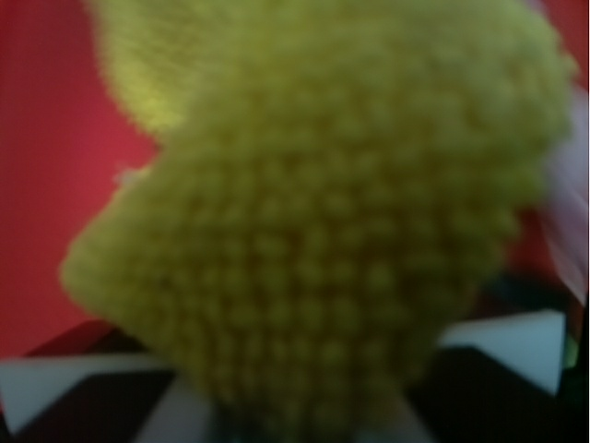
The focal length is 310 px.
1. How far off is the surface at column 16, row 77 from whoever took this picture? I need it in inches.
5.1 in from the camera.
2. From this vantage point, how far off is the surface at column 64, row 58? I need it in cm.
It's roughly 12.9 cm from the lens.
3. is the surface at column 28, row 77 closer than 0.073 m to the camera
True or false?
False.
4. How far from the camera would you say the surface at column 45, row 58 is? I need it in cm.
12.9 cm or so.
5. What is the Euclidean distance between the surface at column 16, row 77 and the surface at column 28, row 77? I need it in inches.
I'd say 0.3 in.
